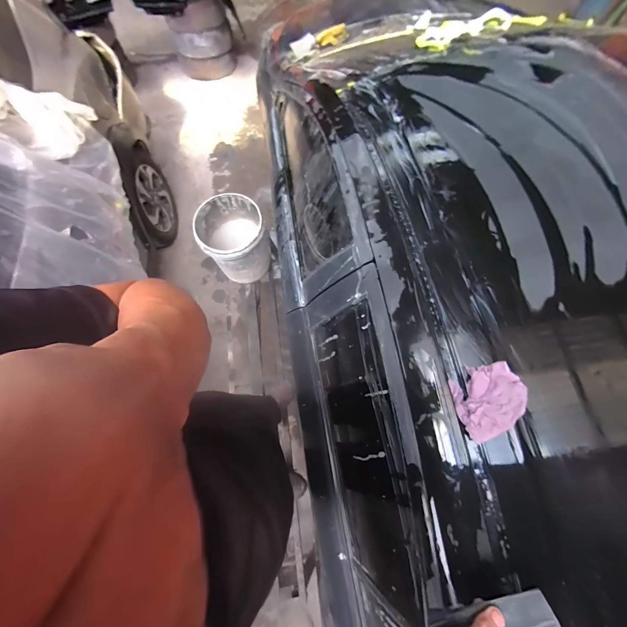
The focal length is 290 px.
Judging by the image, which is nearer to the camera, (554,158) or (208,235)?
(554,158)

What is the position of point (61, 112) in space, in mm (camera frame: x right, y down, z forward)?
(-1077, -861, 1226)

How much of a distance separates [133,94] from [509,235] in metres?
2.12

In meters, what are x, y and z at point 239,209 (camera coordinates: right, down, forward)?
(-0.350, -0.491, 1.349)

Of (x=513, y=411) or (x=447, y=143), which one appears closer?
(x=513, y=411)

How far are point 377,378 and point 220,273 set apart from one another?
1691mm

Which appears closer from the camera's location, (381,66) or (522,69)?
(522,69)

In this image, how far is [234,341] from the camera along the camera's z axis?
1939 millimetres

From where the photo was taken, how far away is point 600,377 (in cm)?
133.8

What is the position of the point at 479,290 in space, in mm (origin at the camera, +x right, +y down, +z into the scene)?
(309, -43, 534)

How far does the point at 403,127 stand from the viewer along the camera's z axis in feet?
2.29

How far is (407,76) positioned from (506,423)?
88.6 centimetres

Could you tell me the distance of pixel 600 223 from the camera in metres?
0.55

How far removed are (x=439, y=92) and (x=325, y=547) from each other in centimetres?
153.6

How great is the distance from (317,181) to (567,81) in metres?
0.66

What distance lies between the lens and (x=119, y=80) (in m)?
1.59

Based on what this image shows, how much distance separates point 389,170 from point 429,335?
394mm

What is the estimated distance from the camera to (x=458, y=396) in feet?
1.61

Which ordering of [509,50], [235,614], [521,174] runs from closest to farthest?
[235,614]
[521,174]
[509,50]

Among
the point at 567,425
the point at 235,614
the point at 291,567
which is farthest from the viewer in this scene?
the point at 567,425

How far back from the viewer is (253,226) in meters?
1.45

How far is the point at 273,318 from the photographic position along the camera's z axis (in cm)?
193.5

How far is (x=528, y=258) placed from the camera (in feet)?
1.76
